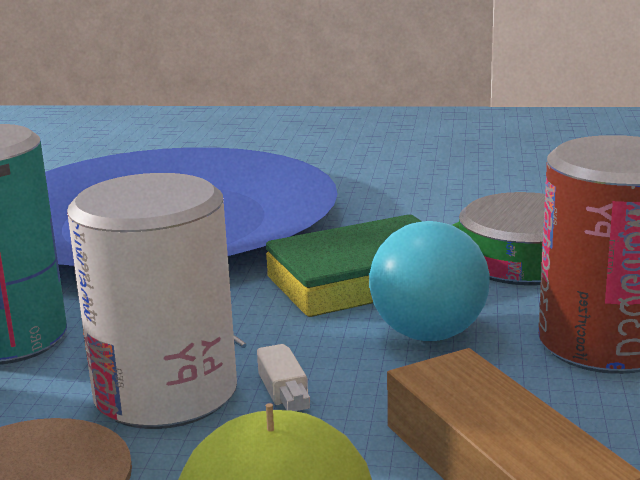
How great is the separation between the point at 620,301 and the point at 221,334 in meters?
0.200

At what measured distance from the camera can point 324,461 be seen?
355mm

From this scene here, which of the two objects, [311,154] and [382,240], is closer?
[382,240]

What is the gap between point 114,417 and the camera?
497mm

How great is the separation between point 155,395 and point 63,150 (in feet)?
1.702

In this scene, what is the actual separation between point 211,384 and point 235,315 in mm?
117

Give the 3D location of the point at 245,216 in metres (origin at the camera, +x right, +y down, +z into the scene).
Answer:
(-0.056, -0.018, 0.759)

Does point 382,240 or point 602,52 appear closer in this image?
point 382,240

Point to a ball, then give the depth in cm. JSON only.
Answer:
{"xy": [429, 281], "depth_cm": 53.5}

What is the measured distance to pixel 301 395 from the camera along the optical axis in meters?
0.498

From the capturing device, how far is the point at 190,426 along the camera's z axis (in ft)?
1.635

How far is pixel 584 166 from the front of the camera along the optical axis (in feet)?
1.649

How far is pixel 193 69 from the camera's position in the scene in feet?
10.412

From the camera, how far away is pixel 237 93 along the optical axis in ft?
10.392

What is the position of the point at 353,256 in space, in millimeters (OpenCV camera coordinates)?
(21, 10, 624)

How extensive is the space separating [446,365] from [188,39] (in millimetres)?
2783

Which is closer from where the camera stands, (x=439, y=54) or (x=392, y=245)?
(x=392, y=245)

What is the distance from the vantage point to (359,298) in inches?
24.14
